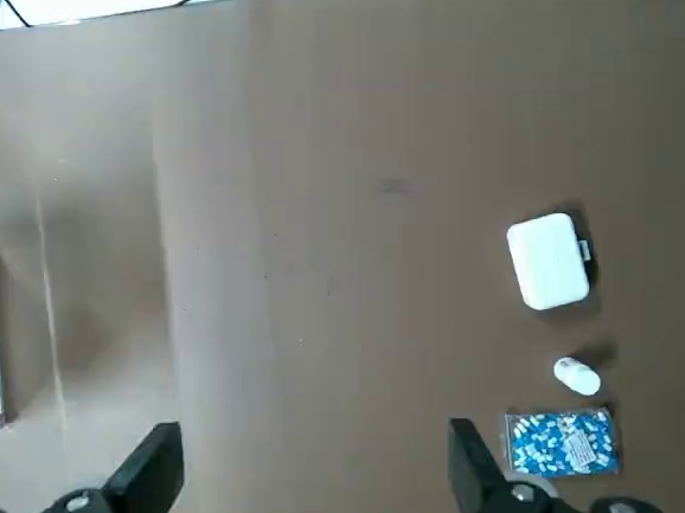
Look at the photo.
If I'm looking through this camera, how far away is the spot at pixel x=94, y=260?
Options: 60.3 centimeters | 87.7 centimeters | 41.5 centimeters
60.3 centimeters
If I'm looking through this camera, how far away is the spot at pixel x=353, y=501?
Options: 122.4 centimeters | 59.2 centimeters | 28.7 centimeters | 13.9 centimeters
59.2 centimeters
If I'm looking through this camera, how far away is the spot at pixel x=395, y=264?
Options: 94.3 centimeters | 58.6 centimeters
58.6 centimeters
